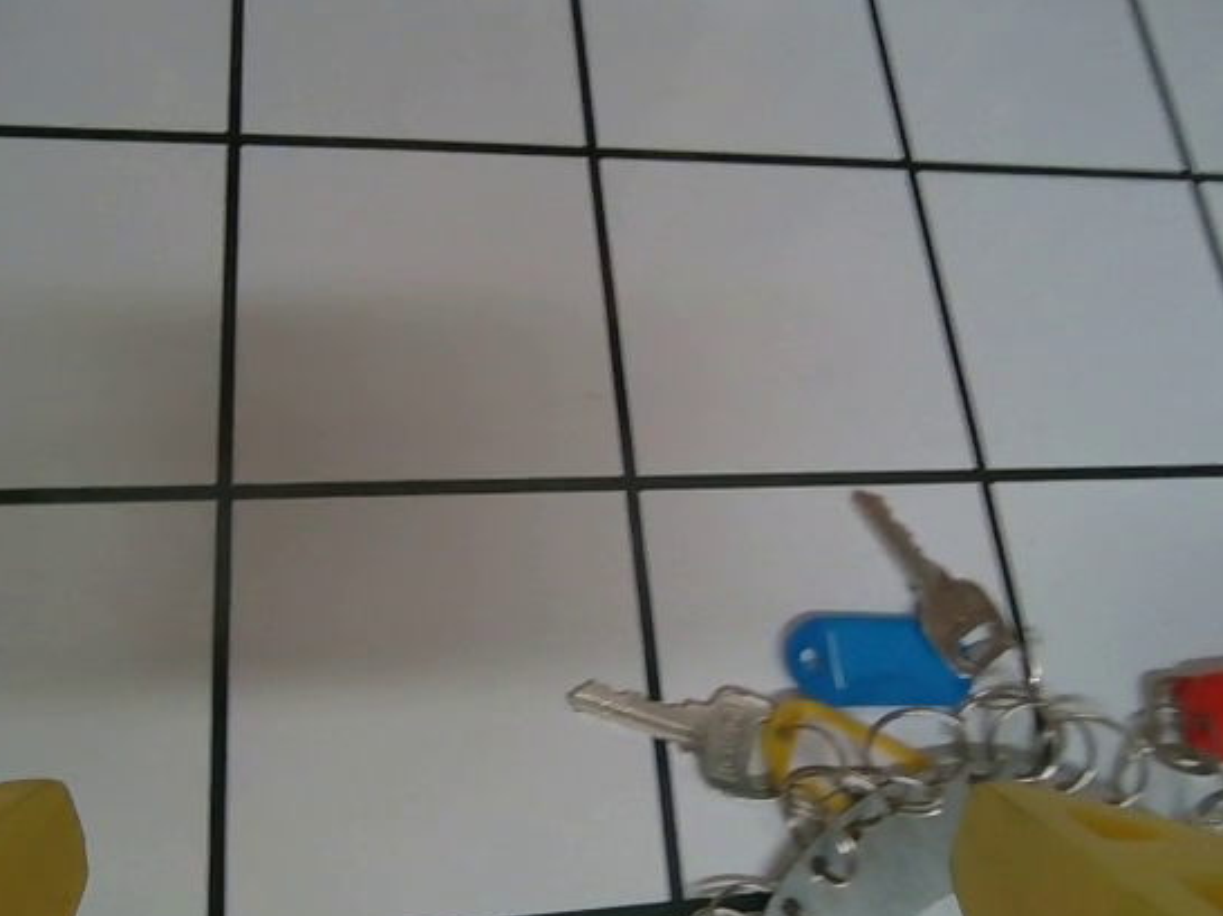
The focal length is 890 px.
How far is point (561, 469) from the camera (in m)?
0.22
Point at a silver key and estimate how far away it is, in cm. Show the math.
Pixel: (962, 619)
Edge pixels: (864, 491), (991, 661)
Size in pixels = sqrt((991 - 864)^2 + (661 - 491)^2) = 212 px
Real size ≈ 5.3 cm
Distance = focal length * real size / size in pixels = 890 * 5.3 / 212 = 22.2 cm
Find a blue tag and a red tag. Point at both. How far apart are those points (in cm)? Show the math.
Blue tag: at (852, 659), depth ≈ 21.7 cm
Red tag: at (1199, 697), depth ≈ 22.5 cm
Difference in the image plane ≈ 9.3 cm
Depth difference = 22.5 - 21.7 = 0.8 cm
Distance = sqrt(difference in the image plane^2 + depth difference^2) = sqrt(9.3^2 + 0.8^2) = 9.3 cm
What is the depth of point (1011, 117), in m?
0.28
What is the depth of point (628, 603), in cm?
21.6
